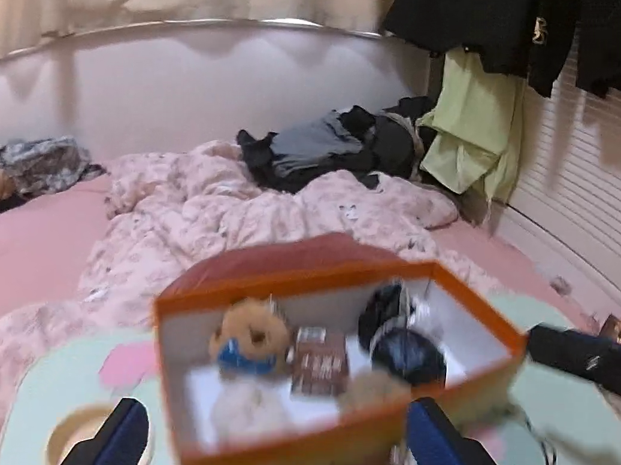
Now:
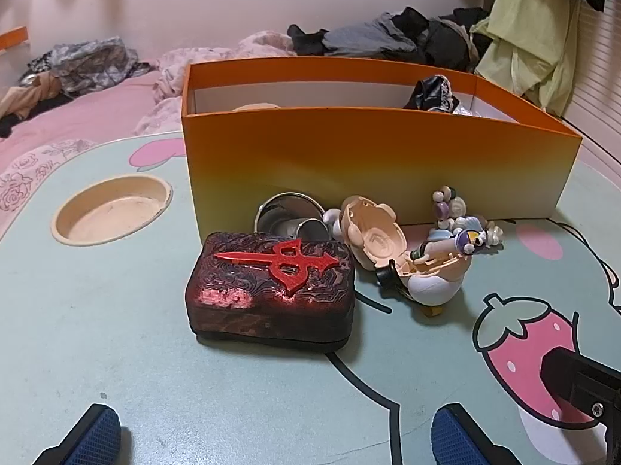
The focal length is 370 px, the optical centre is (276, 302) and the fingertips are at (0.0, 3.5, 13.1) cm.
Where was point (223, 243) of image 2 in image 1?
out of view
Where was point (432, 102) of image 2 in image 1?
[389, 317]
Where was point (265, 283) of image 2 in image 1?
out of view
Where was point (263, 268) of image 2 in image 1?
out of view
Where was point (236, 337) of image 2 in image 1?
out of view
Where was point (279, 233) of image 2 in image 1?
out of view
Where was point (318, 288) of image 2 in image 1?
out of view
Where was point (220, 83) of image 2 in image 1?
[187, 309]
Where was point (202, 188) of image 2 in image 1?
out of view
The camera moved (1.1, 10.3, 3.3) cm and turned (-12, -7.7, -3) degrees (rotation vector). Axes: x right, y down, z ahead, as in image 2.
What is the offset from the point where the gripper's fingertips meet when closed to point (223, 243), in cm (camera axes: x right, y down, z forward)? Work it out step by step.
In image 1: out of view, so can't triangulate
Estimated depth ≈ 13.5 cm
Right of the camera = (x - centre x) · depth / focal length = (223 - 276) · 13.5 / 370 = -1.9 cm
Down from the camera = (y - centre y) · depth / focal length = (243 - 302) · 13.5 / 370 = -2.2 cm
Offset = (right, down, depth) - fingertips = (-1.9, -2.2, 13.5) - (0.0, 3.5, 13.1) = (-1.9, -5.7, 0.4) cm
If I closed now, would that point be between the fingertips? no
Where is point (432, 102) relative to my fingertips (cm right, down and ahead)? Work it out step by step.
In image 1: (389, 317)
Lens distortion: too large to triangulate
Estimated depth ≈ 22.0 cm
Right of the camera ≈ 11.1 cm
Down from the camera ≈ -14.4 cm
Offset = (right, down, depth) - fingertips = (11.1, -14.4, 22.0) - (0.0, 3.5, 13.1) = (11.1, -17.9, 8.9) cm
If I closed now, would that point be between the fingertips? no
